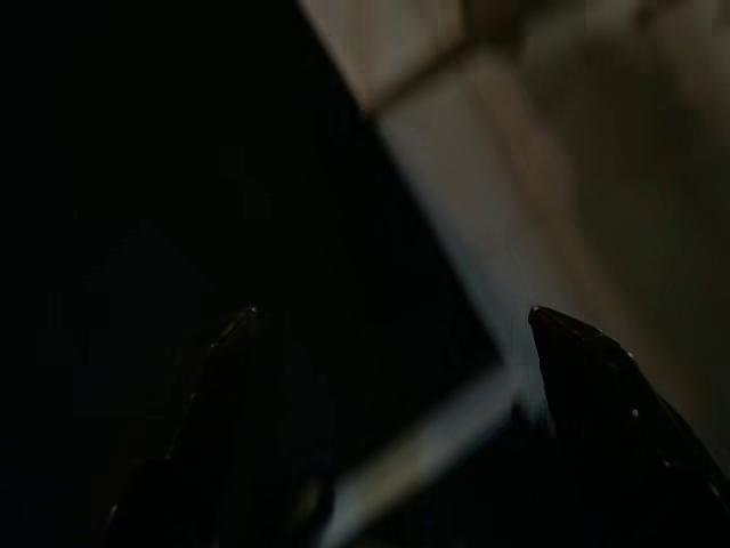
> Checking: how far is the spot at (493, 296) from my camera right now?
94 cm
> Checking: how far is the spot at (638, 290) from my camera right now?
85 cm
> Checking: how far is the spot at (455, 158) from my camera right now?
92 cm
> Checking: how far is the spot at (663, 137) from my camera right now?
84 cm
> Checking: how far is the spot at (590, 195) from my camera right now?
87 cm
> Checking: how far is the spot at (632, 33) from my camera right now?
84 cm
